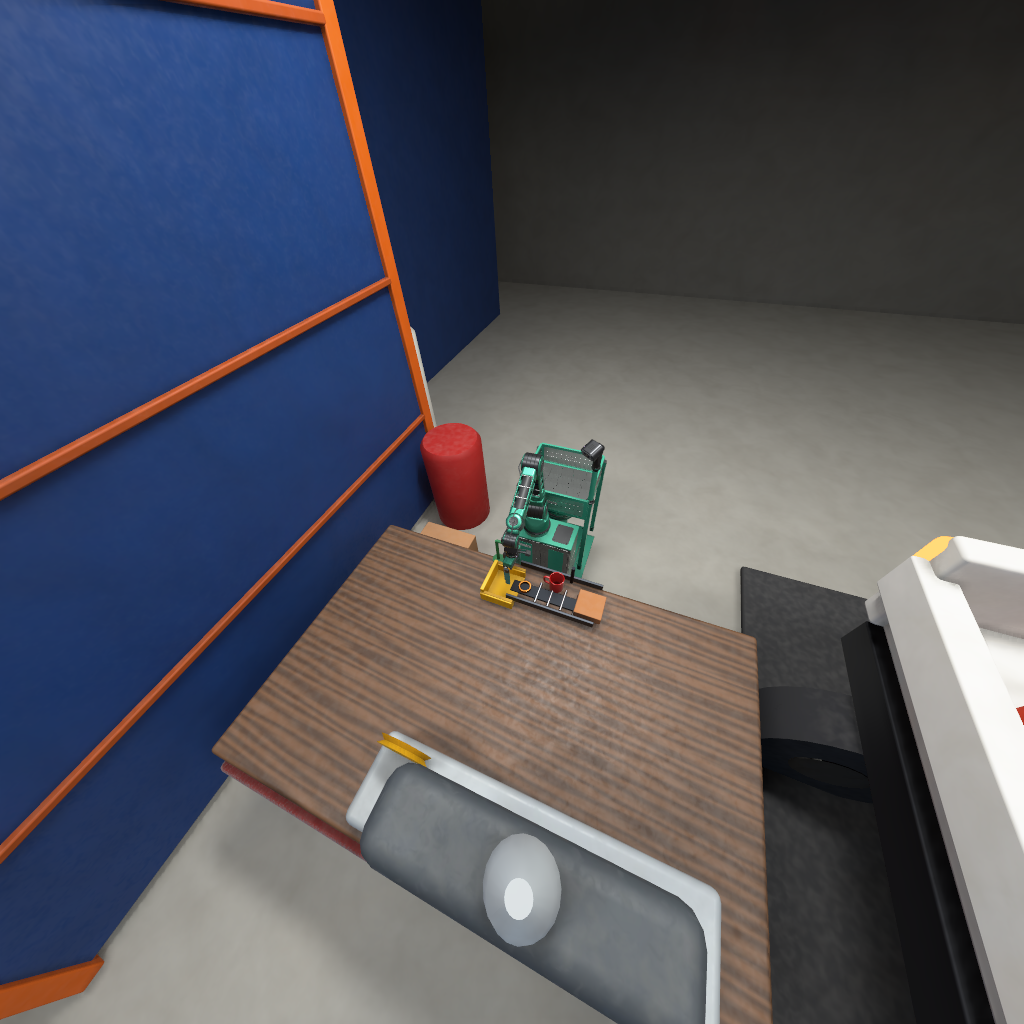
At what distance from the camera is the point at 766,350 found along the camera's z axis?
554.4cm

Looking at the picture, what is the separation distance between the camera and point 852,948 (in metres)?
1.625

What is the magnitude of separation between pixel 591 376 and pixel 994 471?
4287 millimetres

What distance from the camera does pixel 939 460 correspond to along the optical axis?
12.403 ft

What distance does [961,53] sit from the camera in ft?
14.523

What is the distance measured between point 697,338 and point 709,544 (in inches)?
169.89

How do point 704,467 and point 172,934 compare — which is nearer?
point 172,934

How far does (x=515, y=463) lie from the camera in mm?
4024

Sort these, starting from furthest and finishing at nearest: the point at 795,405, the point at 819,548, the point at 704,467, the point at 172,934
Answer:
the point at 795,405 → the point at 704,467 → the point at 819,548 → the point at 172,934

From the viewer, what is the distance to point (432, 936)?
68.47 inches

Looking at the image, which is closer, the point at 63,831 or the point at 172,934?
the point at 63,831

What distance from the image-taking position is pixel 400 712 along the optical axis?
1.621 meters

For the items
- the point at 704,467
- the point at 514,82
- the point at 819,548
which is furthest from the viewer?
the point at 514,82

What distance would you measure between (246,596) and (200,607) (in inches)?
8.27

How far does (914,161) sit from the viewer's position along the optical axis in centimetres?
509.3

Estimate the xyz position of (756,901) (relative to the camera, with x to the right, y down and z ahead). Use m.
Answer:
(0.802, 1.278, 1.199)

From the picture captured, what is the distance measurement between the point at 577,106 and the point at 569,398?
5.177m

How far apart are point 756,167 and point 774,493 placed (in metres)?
5.711

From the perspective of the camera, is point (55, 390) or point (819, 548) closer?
point (55, 390)

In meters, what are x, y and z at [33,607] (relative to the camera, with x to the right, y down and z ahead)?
(-1.613, 0.322, 1.232)

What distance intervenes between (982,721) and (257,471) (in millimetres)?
2847

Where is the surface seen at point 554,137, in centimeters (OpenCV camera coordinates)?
(73.0, -643.6, 627.8)

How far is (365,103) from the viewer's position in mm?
3316
